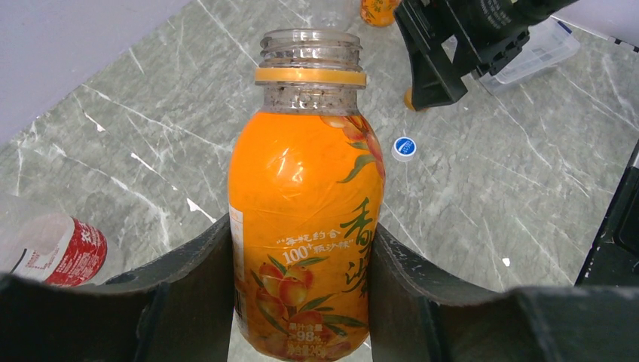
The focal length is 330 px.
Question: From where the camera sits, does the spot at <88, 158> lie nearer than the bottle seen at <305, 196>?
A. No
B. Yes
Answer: A

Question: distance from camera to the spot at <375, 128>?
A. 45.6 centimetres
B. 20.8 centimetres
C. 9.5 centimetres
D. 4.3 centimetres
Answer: A

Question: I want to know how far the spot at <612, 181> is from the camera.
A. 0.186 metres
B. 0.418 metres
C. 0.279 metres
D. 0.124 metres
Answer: B

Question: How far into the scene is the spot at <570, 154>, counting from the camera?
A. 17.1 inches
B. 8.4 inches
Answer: A

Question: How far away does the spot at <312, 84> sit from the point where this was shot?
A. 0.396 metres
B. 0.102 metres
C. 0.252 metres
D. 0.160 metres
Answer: B

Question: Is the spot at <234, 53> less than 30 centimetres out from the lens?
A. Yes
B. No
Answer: B

